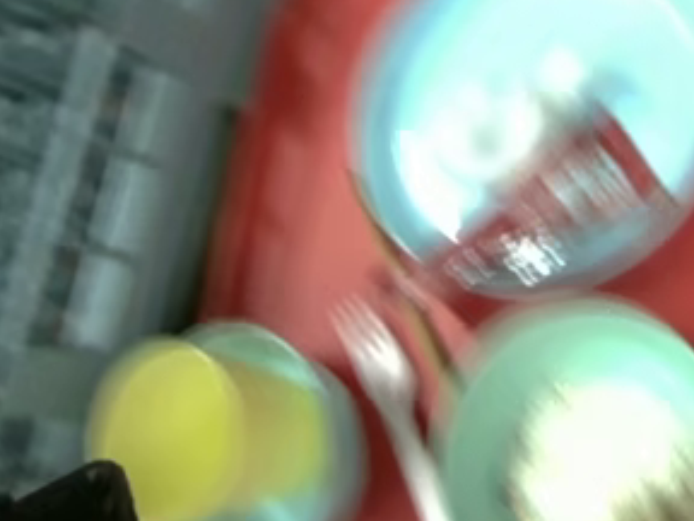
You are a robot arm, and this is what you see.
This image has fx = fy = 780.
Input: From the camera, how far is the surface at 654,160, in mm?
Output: 329
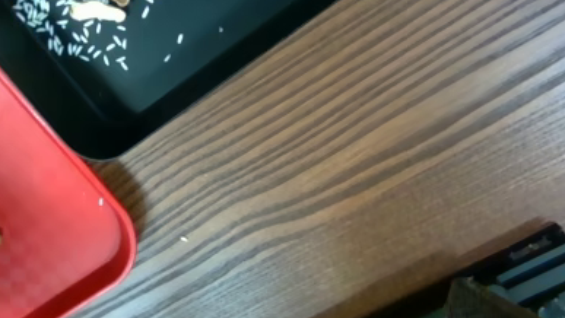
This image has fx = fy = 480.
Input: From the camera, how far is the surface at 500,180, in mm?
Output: 330
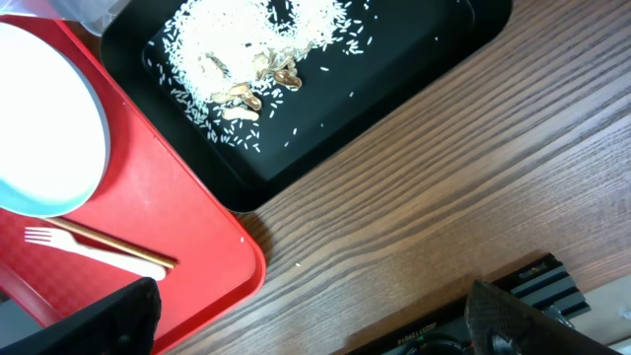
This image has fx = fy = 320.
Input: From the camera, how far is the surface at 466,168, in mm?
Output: 292
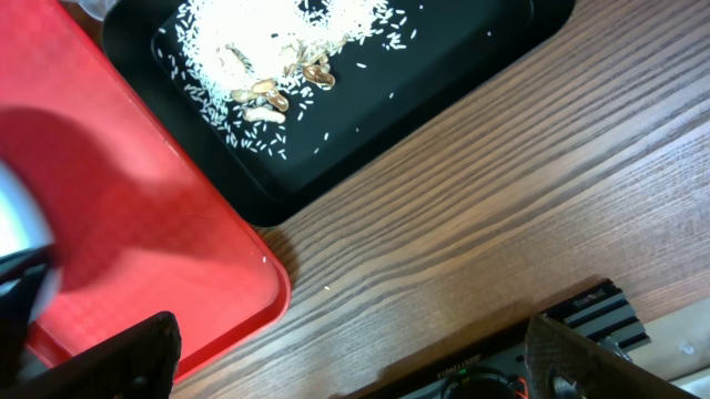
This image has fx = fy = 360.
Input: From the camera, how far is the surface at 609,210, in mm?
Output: 292
